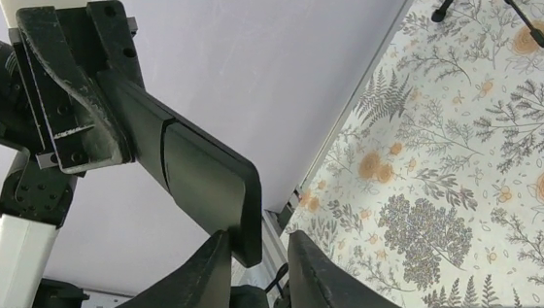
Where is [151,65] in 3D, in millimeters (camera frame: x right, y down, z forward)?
(-203, -147, 713)

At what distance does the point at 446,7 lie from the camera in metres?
0.597

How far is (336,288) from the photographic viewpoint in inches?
3.49

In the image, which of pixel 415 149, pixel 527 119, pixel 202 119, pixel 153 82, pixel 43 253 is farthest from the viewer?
pixel 202 119

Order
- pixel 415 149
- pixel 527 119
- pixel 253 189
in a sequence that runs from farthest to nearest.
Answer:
pixel 415 149, pixel 527 119, pixel 253 189

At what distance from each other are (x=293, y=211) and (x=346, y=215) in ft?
0.593

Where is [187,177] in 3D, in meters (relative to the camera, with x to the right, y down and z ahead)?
(-0.033, 0.009, 0.163)

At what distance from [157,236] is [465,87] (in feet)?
2.057

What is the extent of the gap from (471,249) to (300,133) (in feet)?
1.480

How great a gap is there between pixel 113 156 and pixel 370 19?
2.250ft

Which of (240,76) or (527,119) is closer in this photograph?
(527,119)

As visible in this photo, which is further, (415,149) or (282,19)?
(282,19)

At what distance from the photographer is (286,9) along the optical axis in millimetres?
741

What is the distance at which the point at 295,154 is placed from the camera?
87.1cm

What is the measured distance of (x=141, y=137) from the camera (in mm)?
196

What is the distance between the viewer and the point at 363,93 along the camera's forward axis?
0.731 meters

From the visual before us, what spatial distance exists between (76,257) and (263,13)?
593 mm

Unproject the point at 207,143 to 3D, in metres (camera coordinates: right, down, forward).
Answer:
(-0.024, -0.004, 0.154)

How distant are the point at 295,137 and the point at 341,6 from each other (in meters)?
0.255

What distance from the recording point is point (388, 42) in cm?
72.0

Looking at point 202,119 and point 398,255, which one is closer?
point 398,255

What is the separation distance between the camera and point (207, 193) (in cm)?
15.4

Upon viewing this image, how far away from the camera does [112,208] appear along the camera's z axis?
2.611 ft
